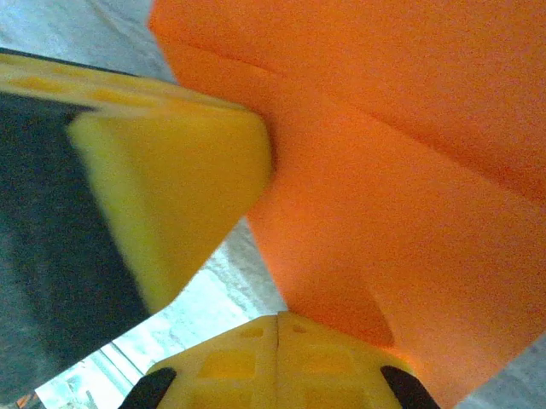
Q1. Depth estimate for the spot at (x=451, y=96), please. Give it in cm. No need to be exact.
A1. 5 cm

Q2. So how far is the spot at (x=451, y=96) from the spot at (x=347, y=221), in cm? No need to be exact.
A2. 3 cm

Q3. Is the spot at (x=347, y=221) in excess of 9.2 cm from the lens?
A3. nope

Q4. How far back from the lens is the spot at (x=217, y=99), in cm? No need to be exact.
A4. 8 cm

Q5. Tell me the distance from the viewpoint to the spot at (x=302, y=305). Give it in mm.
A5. 88 mm

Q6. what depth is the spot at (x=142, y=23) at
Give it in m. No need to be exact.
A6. 0.09 m

